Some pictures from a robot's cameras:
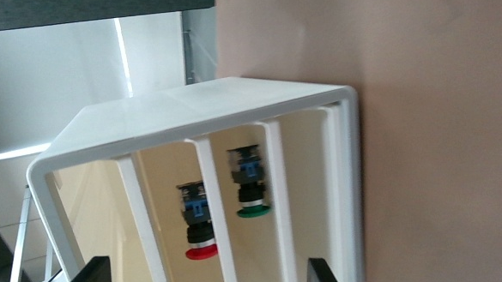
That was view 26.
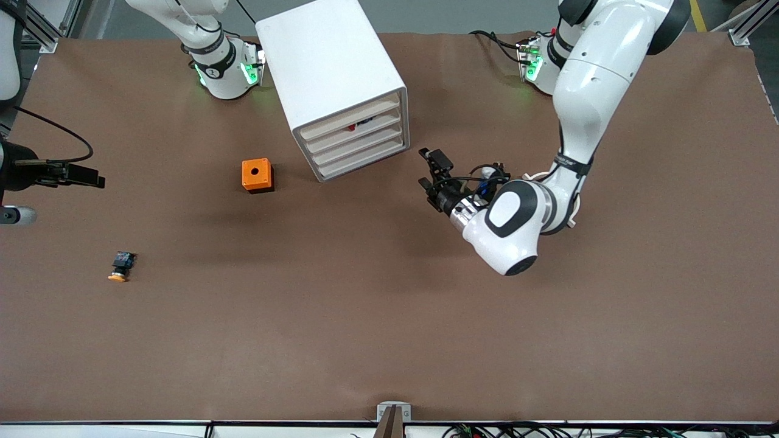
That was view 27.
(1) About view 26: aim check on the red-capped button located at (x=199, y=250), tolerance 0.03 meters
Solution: No
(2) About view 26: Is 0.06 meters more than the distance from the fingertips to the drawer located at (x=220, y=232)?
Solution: No
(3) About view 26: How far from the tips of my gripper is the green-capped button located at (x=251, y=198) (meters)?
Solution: Approximately 0.205 meters
